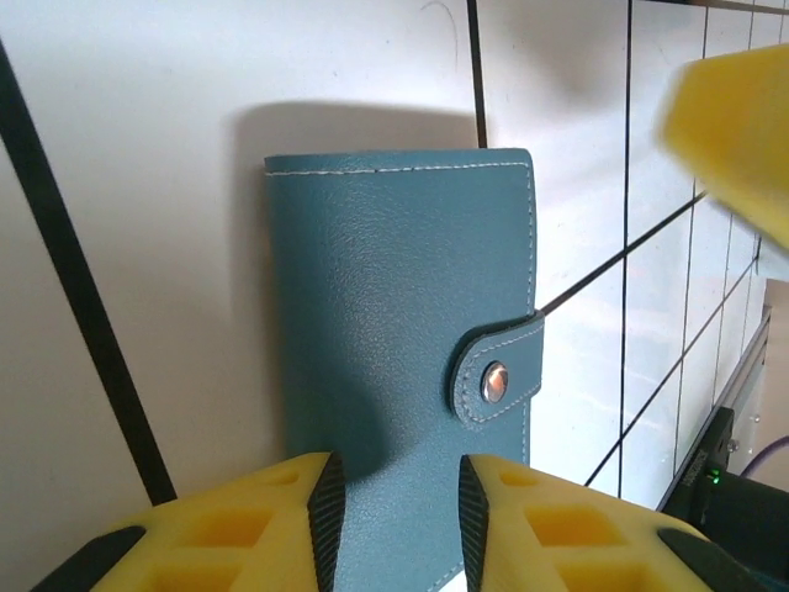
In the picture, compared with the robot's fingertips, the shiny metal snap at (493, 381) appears higher.
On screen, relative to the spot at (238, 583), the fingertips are higher.
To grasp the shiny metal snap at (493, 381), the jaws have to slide right.
